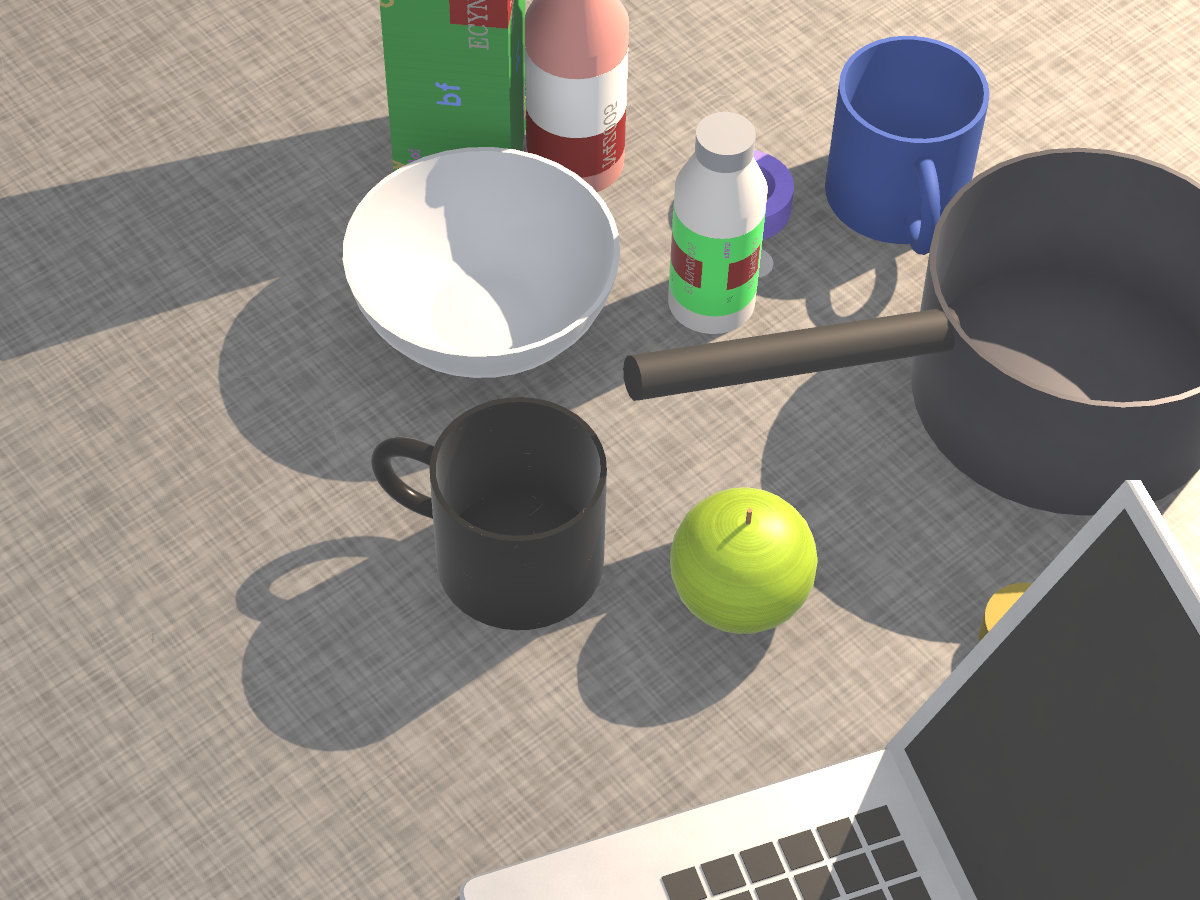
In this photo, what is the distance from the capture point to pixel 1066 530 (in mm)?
1165

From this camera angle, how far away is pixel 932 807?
1049mm

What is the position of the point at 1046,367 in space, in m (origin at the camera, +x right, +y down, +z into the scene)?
(0.239, -0.044, 1.222)

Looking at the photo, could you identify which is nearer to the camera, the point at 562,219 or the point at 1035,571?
the point at 1035,571

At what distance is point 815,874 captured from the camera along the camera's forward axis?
1.036 metres

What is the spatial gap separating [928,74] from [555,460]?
326 mm

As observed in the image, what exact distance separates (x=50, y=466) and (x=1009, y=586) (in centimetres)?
49.1

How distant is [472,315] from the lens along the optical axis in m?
1.237

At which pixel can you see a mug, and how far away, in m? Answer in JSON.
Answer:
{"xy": [512, 493], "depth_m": 1.168}

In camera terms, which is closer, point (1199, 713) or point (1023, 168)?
point (1199, 713)

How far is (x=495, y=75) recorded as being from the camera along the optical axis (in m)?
1.208

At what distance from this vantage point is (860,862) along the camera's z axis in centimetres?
103.9

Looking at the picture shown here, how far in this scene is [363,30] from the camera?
137.1 cm

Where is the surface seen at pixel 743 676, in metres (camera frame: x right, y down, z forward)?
(0.070, 0.110, 1.111)

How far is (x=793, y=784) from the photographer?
1.063 meters

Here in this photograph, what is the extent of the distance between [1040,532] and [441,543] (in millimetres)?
307

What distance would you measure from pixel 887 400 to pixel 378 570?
285 mm
